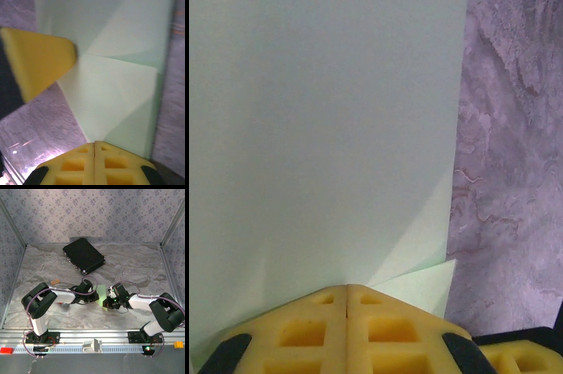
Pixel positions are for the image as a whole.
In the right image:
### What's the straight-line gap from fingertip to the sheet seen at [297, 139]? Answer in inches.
2.0 inches

